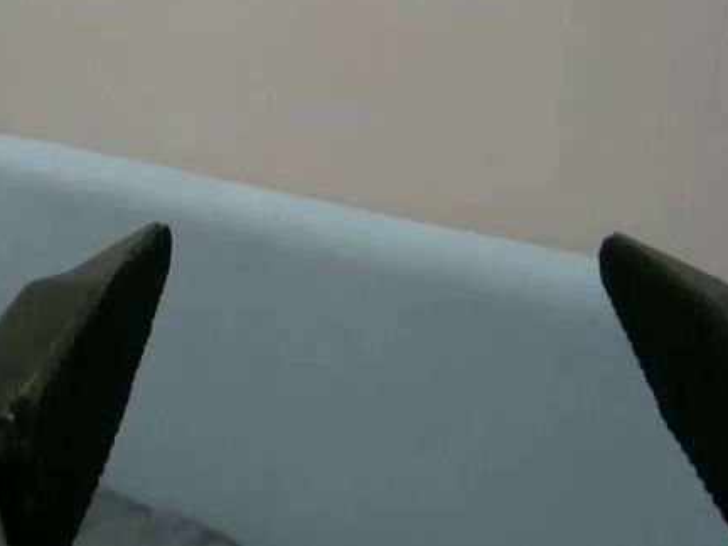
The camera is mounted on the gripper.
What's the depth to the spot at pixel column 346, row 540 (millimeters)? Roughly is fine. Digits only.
727
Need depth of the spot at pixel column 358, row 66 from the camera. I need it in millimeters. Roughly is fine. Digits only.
764
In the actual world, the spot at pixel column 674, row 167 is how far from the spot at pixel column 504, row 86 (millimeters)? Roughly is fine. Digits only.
218
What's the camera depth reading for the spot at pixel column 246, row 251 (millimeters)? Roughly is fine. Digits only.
729
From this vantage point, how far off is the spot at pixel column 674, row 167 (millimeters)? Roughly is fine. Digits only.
677
